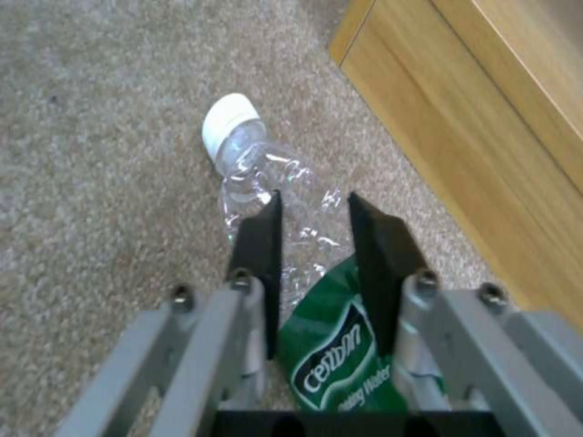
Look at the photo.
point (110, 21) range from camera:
17.5 cm
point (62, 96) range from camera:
14.8 cm
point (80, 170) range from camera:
13.9 cm
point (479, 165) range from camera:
21.5 cm
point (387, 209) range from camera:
21.7 cm
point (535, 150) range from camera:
19.0 cm
